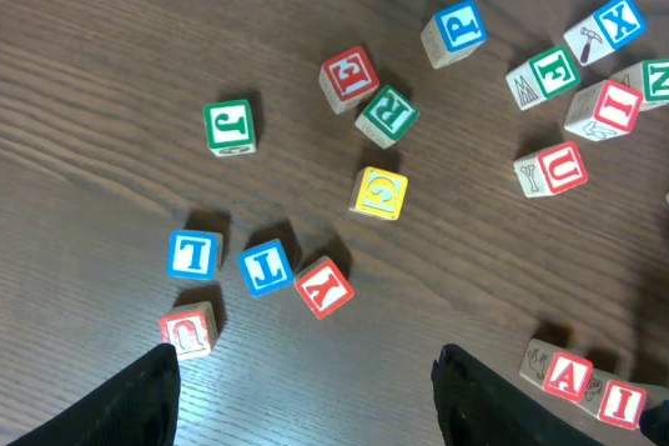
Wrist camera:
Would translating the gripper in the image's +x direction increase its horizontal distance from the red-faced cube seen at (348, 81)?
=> no
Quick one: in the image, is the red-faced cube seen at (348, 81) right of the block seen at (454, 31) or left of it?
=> left
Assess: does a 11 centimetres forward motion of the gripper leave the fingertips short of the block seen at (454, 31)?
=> yes
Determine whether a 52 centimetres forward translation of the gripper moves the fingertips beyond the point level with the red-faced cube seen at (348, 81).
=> yes
